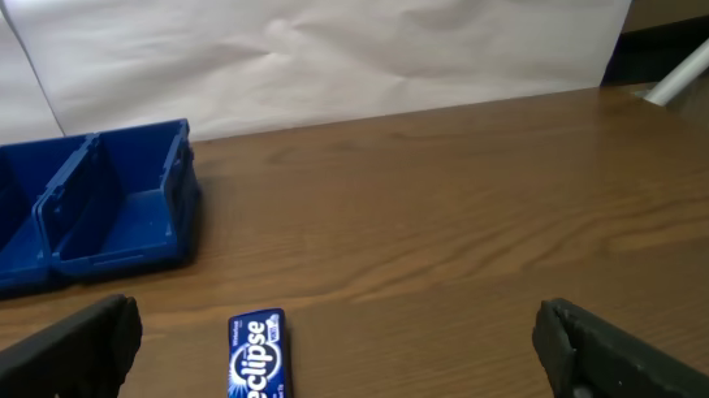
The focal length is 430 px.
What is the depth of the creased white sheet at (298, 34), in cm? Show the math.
Physical size ≈ 80.3 cm
Opposite edges: (21, 34), (617, 34)
Size in pixels = 617 - 21 = 596 px
Depth = focal length * physical size / size in pixels = 430 * 80.3 / 596 = 57.9 cm
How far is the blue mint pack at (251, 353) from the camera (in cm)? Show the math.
Physical size ≈ 3.5 cm
Opposite edges: (230, 353), (286, 353)
Size in pixels = 286 - 230 = 56 px
Depth = focal length * physical size / size in pixels = 430 * 3.5 / 56 = 26.9 cm
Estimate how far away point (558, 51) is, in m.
0.63
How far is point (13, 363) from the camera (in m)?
0.06
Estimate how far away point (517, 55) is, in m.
0.63
